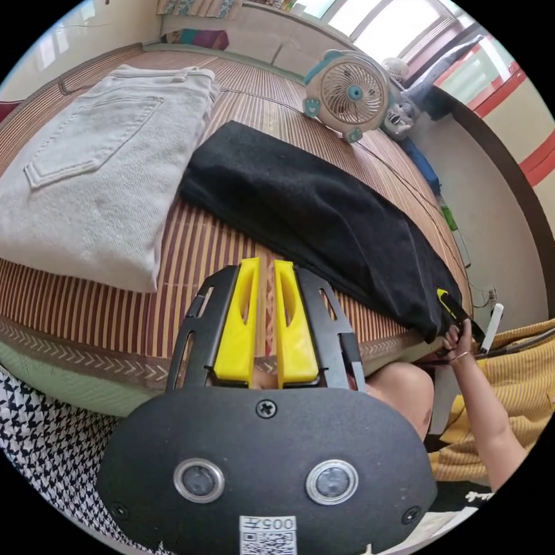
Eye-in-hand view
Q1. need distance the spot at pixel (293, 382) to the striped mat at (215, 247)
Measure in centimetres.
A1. ~19.4 centimetres.

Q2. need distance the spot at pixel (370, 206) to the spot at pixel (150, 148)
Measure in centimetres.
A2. ~43.0 centimetres.

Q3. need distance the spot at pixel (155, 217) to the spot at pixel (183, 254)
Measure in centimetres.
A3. ~8.4 centimetres.

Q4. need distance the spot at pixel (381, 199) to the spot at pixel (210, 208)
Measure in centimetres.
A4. ~45.1 centimetres.

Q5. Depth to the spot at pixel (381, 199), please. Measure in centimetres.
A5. ~43.1 centimetres.

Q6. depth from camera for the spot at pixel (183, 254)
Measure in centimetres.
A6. ~20.0 centimetres.

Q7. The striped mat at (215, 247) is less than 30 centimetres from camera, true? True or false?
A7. True.

